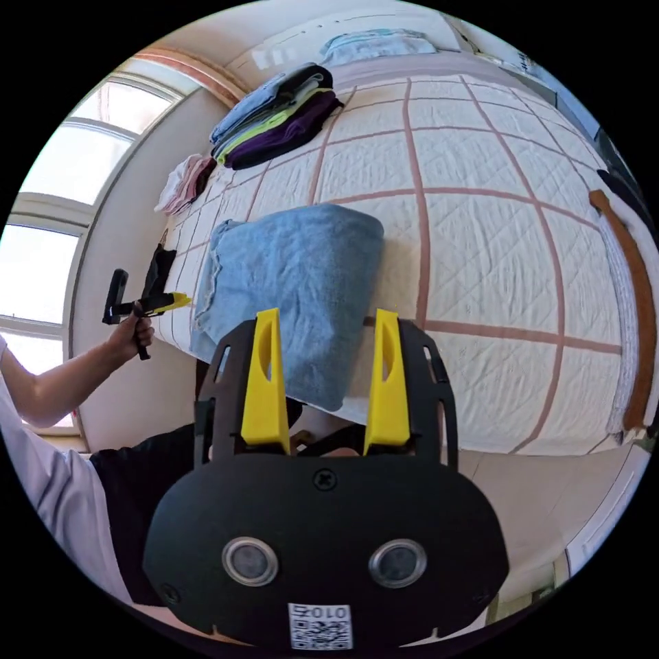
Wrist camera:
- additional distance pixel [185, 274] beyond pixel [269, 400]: 492 mm
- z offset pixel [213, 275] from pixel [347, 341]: 126 mm
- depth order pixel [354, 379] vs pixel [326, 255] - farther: pixel [354, 379]
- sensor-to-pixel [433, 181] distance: 213 mm
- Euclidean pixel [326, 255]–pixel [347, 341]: 97 mm
